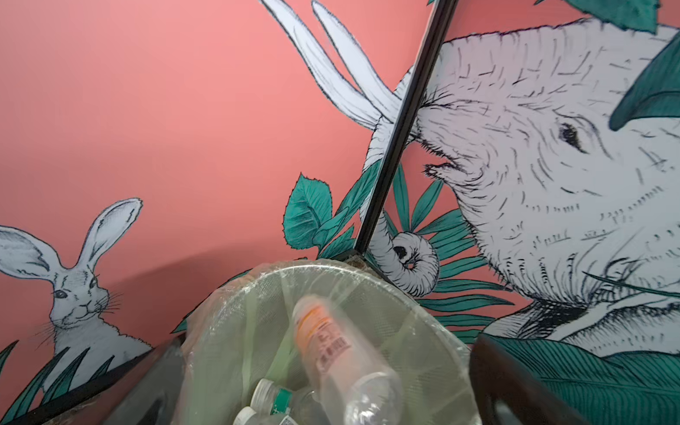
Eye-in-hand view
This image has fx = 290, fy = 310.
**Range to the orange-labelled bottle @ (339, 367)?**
0.28 m

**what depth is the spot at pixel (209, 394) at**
0.28 m

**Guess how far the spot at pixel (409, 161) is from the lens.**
0.78 m

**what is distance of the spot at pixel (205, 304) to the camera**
0.28 m

